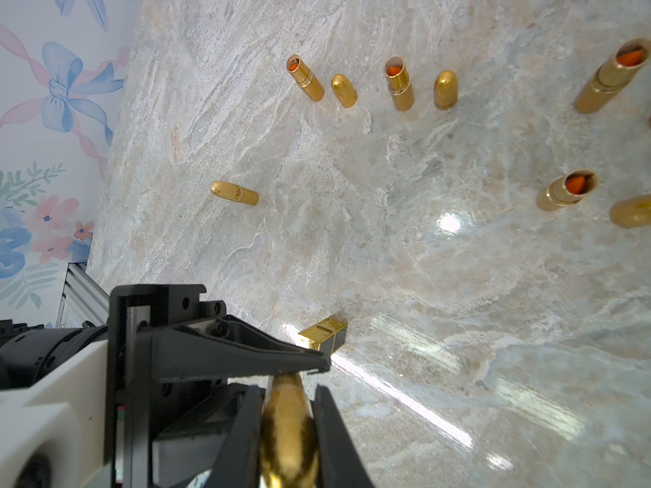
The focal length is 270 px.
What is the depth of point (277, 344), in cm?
14.6
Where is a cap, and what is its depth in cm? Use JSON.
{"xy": [288, 423], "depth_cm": 7.6}
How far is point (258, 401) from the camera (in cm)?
8.5
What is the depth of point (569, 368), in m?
0.210
